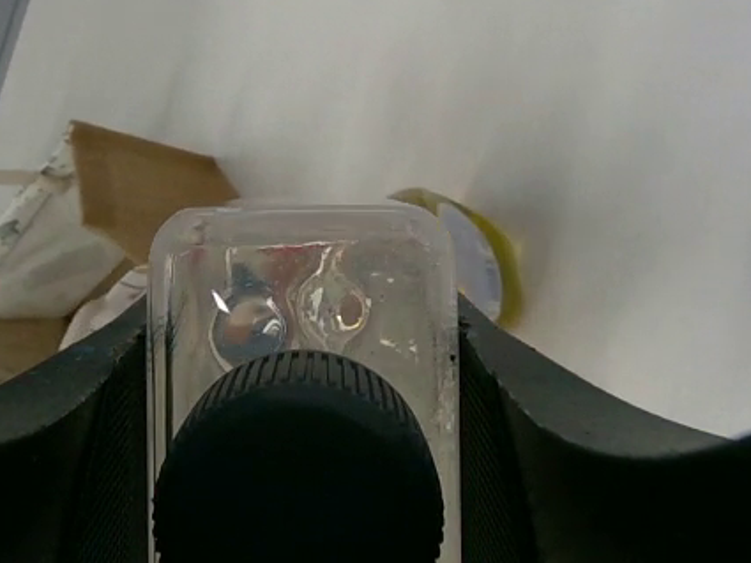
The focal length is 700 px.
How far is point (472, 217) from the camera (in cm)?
43.4
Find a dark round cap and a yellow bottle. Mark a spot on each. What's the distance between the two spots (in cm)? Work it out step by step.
Dark round cap: pixel (297, 487), depth ≈ 8.6 cm
Yellow bottle: pixel (486, 262), depth ≈ 40.5 cm
Gap across the image ≈ 9.9 cm
Depth gap = 40.5 − 8.6 = 31.9 cm
Distance = √(gap across the image² + depth gap²) = √(9.9² + 31.9²) = 33.4 cm
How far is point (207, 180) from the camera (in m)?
0.521
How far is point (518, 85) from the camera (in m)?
0.477
